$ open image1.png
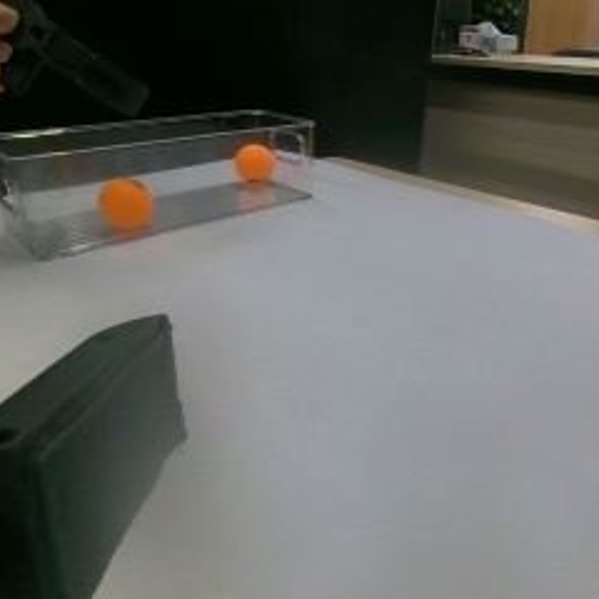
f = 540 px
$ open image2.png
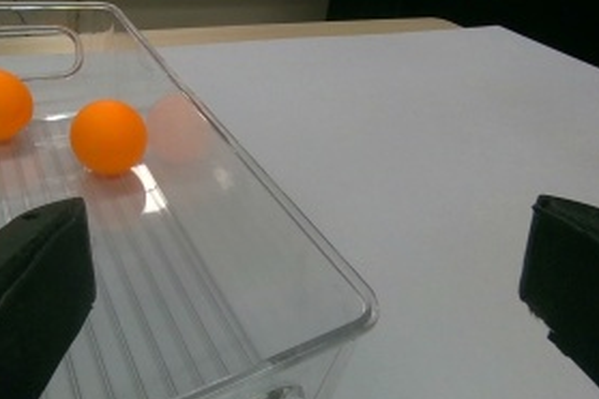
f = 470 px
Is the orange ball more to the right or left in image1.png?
left
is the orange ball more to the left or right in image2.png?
left
